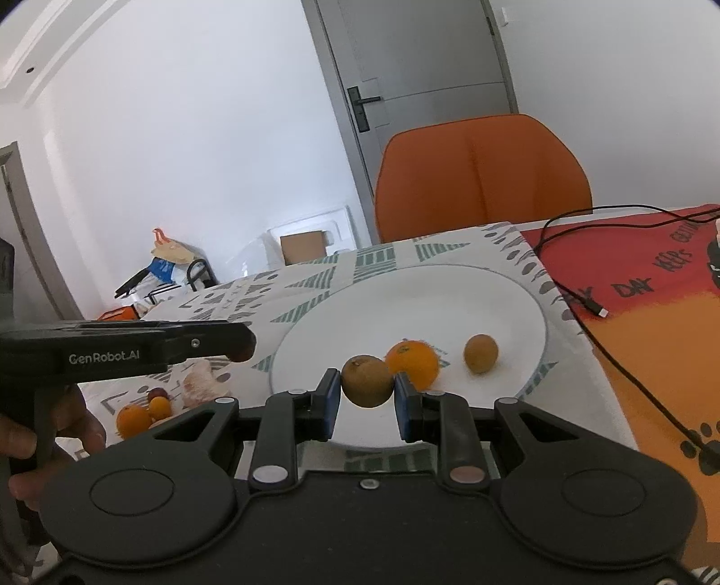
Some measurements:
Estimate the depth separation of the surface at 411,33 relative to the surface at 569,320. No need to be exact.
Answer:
1.0 metres
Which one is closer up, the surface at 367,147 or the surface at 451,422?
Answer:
the surface at 451,422
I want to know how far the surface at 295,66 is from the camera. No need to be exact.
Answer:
1.3 metres
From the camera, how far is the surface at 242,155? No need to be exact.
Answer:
1.6 metres
